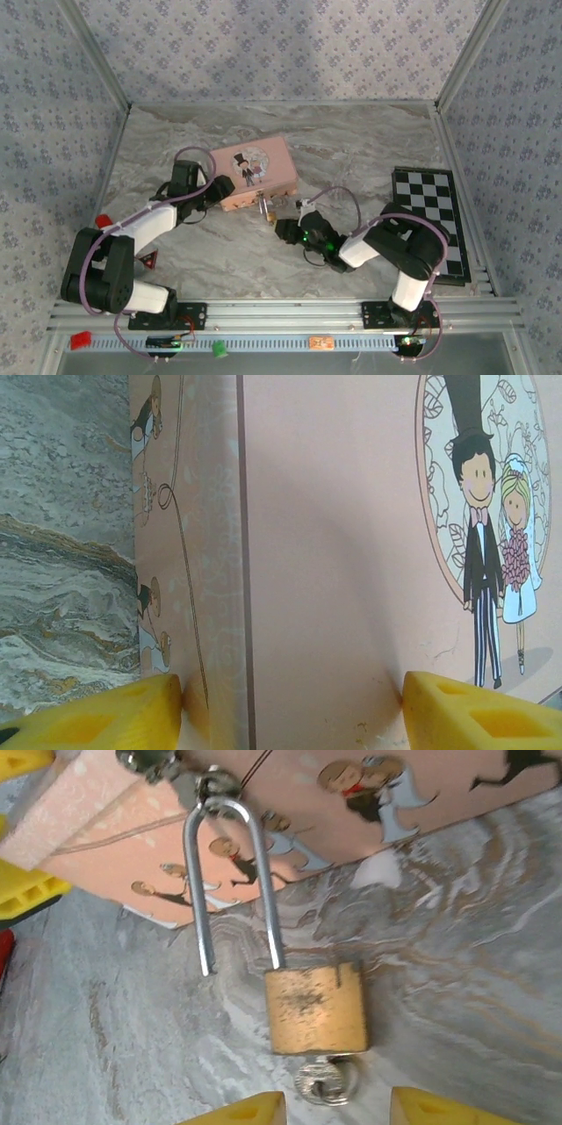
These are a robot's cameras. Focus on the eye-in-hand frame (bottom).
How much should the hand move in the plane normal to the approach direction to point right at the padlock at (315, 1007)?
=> 0.6 cm left, 0.9 cm up
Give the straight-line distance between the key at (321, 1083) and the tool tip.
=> around 3.4 cm
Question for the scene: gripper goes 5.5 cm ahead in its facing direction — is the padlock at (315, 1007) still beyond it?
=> no
